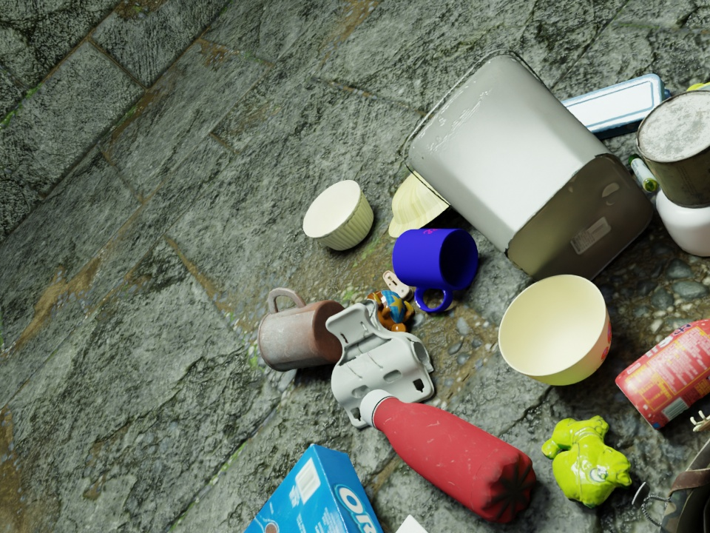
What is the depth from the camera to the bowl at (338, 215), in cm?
110.1
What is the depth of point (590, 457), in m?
0.626
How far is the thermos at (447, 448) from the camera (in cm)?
72.9
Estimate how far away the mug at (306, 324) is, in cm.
94.8
